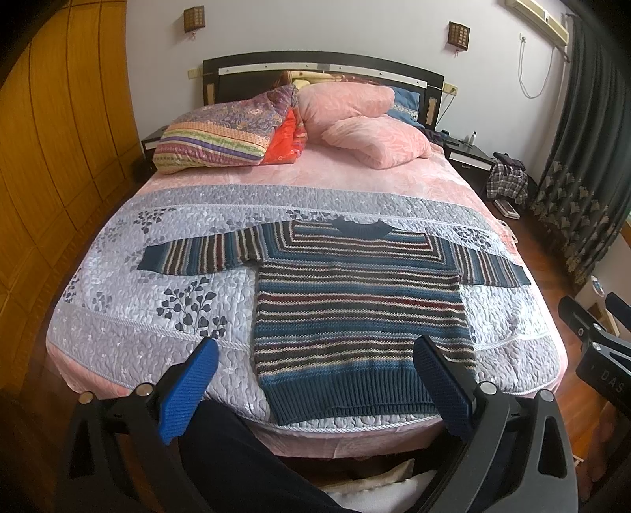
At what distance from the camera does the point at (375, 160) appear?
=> The point at (375, 160) sits about 95.8 centimetres away.
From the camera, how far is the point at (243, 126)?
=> It's 81.6 centimetres away.
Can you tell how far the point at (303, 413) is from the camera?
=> Maybe 36.0 centimetres.
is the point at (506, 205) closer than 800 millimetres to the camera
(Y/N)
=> N
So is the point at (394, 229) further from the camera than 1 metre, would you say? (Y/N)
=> N
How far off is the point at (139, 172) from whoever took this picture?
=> It's roughly 179.4 centimetres from the lens.
